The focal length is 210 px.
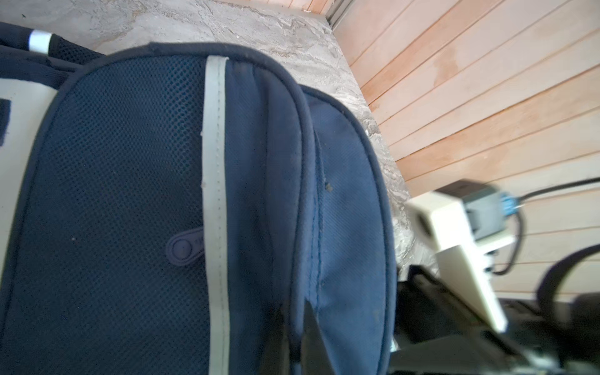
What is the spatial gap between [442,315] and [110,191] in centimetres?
21.5

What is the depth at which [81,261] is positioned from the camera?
0.10m

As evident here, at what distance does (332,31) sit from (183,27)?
0.48m

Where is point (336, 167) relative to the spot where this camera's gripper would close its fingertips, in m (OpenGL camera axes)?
(0.020, 0.062, -0.004)

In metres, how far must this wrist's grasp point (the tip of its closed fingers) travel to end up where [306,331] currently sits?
0.02

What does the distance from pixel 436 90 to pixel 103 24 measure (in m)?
0.67

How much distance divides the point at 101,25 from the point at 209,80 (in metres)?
0.31

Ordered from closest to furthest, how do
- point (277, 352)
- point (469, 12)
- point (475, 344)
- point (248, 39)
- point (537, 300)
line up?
point (277, 352), point (475, 344), point (537, 300), point (248, 39), point (469, 12)

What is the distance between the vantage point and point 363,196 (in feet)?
0.32

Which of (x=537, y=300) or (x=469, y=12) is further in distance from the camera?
(x=469, y=12)

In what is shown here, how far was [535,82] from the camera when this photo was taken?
0.43 meters

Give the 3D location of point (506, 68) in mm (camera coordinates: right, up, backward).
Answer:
(451, 247, -446)

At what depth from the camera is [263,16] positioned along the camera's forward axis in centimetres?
45.0

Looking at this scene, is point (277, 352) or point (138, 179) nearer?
point (277, 352)

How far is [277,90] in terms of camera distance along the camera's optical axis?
87mm

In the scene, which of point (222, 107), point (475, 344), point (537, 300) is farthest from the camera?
point (537, 300)

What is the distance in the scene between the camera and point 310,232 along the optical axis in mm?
81

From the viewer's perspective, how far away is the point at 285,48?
1.513ft

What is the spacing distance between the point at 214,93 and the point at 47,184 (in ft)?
0.31

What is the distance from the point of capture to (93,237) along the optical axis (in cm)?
10.4

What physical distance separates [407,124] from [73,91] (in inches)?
26.86

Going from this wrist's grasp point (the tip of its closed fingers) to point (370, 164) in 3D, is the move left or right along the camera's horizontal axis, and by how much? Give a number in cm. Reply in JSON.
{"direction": "right", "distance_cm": 3.6}

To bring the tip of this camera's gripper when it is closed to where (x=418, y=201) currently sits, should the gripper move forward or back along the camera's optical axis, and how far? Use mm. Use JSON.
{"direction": "forward", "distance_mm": 58}

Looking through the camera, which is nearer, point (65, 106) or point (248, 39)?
point (65, 106)

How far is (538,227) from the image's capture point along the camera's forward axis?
0.49m

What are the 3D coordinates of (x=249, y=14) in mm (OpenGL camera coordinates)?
(-92, 338, -427)

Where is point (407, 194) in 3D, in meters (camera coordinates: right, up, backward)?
(0.309, -0.005, -0.576)
